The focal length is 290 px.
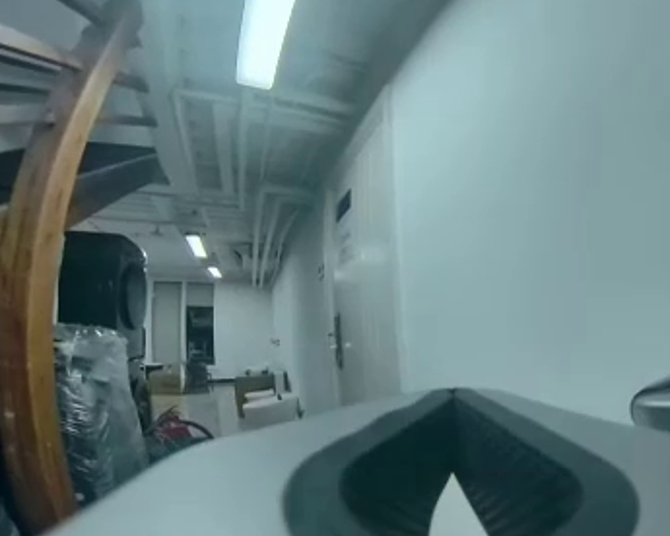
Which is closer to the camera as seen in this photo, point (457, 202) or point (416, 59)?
point (457, 202)

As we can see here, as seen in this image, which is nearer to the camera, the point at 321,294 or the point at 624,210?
the point at 624,210

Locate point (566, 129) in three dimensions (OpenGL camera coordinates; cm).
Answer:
(39.6, 25.7, -37.8)

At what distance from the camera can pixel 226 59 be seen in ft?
4.784

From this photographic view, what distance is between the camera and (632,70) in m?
0.240

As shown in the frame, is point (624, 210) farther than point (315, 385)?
No

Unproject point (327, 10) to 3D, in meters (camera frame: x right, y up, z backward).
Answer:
(-0.131, 1.172, -1.132)

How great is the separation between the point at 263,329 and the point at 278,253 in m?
1.137

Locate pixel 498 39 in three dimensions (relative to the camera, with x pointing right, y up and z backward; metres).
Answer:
(0.359, 0.582, -0.530)

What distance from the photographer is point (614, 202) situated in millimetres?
301

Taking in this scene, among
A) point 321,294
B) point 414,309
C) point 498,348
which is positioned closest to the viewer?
point 498,348

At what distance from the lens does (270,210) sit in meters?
2.832

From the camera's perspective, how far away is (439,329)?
30.13 inches

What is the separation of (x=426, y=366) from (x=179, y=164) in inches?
86.61

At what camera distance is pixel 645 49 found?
208mm

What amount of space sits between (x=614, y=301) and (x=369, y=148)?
1.202 metres

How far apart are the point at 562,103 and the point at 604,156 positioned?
15.0 cm

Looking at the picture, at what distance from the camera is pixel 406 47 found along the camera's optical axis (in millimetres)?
1000

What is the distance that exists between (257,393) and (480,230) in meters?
3.848

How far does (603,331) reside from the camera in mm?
324

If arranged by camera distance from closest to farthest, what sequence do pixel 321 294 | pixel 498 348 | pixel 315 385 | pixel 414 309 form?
pixel 498 348
pixel 414 309
pixel 321 294
pixel 315 385

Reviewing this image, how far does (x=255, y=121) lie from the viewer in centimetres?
168.0

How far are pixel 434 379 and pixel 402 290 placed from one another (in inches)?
12.35
